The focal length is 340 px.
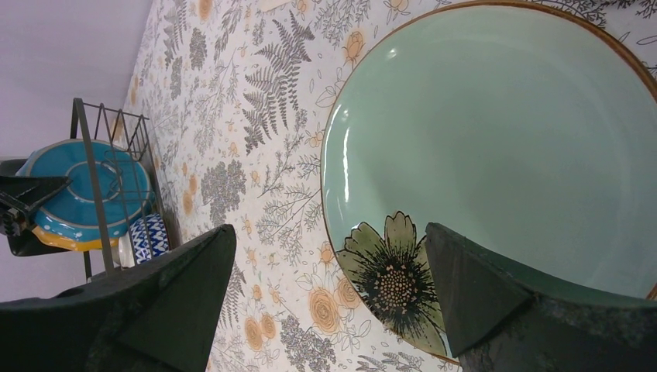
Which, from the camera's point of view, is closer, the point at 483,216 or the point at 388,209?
the point at 483,216

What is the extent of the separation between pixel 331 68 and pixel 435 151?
120 mm

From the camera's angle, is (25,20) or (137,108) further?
(137,108)

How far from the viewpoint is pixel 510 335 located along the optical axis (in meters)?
0.079

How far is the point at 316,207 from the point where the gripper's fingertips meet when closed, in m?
0.154

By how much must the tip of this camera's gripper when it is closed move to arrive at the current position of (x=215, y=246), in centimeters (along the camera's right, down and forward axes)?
(-4.2, 0.3, -2.5)

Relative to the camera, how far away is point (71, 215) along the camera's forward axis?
0.524 metres

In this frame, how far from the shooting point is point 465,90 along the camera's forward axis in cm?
19.7

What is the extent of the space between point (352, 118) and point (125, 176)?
526 mm

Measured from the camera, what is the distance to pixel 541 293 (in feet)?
0.234

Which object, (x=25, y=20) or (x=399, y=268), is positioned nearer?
(x=399, y=268)

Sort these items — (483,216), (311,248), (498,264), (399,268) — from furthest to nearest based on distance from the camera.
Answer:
(311,248)
(399,268)
(483,216)
(498,264)

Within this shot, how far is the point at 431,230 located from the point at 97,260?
767 mm

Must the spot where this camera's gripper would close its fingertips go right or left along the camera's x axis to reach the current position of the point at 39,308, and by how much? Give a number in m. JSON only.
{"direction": "left", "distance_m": 0.046}

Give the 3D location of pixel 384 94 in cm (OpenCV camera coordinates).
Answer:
(3.7, -6.6, 23.2)

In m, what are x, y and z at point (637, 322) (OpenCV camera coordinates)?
(0.043, 0.018, 0.046)

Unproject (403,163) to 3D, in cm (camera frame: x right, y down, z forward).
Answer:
(4.9, -1.8, 23.2)

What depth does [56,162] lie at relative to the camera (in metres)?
0.552

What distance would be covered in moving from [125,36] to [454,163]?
702 millimetres

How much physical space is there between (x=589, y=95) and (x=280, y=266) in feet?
0.956

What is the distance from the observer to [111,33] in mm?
624

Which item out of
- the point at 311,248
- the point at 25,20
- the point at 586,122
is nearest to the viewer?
the point at 586,122

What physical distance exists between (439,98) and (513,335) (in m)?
0.162

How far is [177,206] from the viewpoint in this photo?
56.3 cm

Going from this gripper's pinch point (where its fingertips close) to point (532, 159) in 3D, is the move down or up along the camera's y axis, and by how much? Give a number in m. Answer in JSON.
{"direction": "up", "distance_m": 0.034}

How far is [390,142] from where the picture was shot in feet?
0.785

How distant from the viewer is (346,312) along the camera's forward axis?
28.4cm
